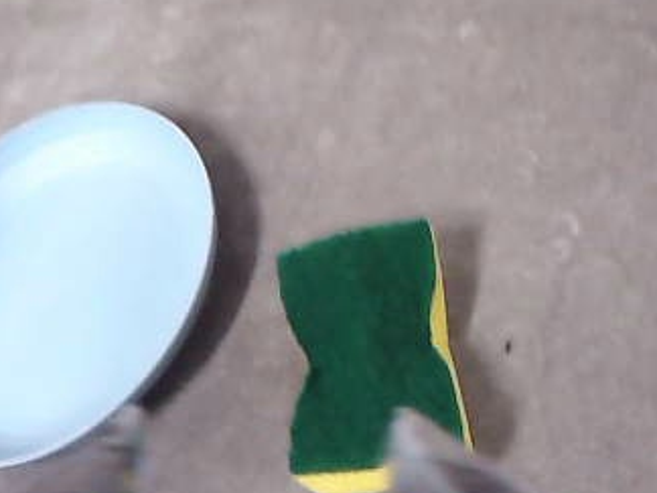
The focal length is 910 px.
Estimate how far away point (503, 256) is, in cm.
38.1
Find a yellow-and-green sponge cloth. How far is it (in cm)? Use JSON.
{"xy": [363, 299], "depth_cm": 36.1}
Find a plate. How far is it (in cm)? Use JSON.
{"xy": [43, 289], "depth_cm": 48.1}
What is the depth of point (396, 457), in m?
0.127
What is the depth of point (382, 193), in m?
0.422
